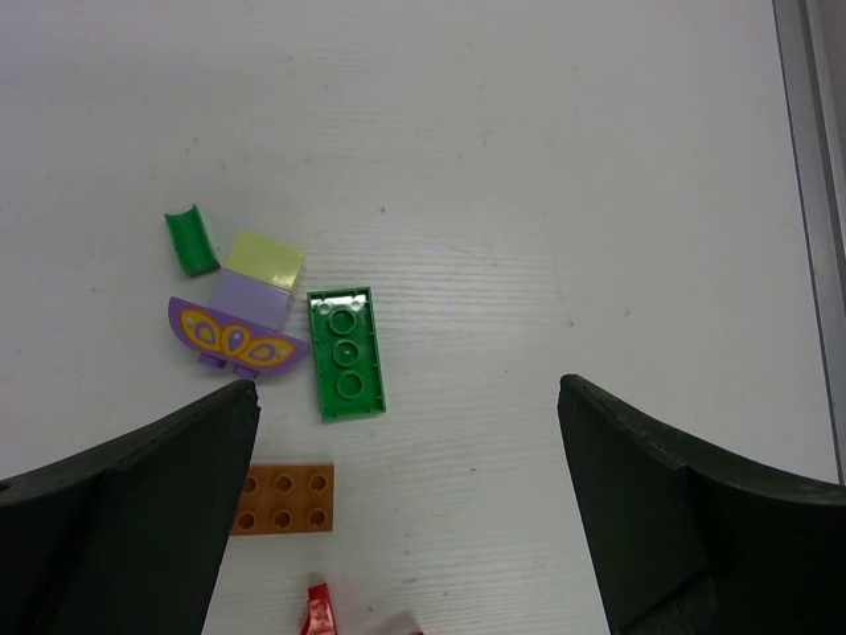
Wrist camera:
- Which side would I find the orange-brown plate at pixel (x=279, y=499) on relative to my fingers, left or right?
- Left.
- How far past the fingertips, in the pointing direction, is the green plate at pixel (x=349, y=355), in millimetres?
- 76 mm.
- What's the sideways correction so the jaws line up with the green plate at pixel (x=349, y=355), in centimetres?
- Left 3.3 cm.
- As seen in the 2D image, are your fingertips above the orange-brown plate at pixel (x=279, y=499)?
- Yes.
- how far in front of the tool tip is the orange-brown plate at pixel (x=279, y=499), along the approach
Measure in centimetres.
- 1.2 cm.
